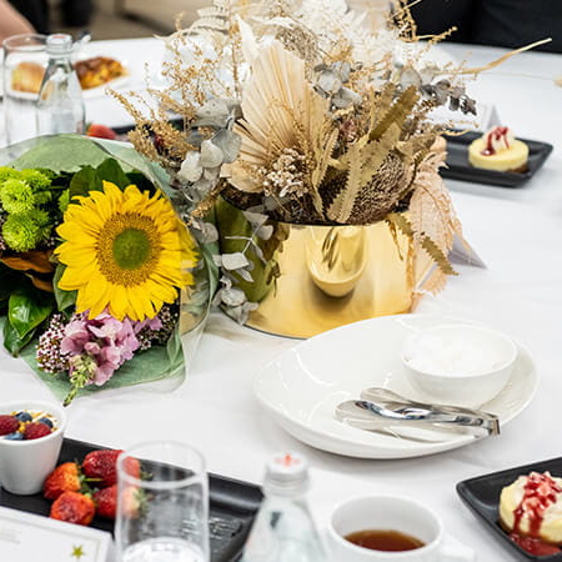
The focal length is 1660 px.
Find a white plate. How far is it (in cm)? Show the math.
Location: (361, 370)
Edges: (254, 387), (536, 390)
Span in pixels = √((536 - 254)² + (390 - 387)²) = 282 px
Actual span ≈ 26.6 cm
Distance from the camera = focal length · actual span / span in pixels = 1660 · 26.6 / 282 = 156.6 cm
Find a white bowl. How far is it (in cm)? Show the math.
Location: (460, 362)
Edges: (402, 360), (513, 366)
Span in pixels = √((513 - 402)² + (366 - 360)²) = 111 px
Actual span ≈ 10.4 cm
Distance from the camera = focal length · actual span / span in pixels = 1660 · 10.4 / 111 = 155.5 cm
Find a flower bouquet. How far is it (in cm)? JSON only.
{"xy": [54, 259], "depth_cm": 162.0}
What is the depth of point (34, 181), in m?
1.63
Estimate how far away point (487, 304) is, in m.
1.75
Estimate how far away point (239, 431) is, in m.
1.53
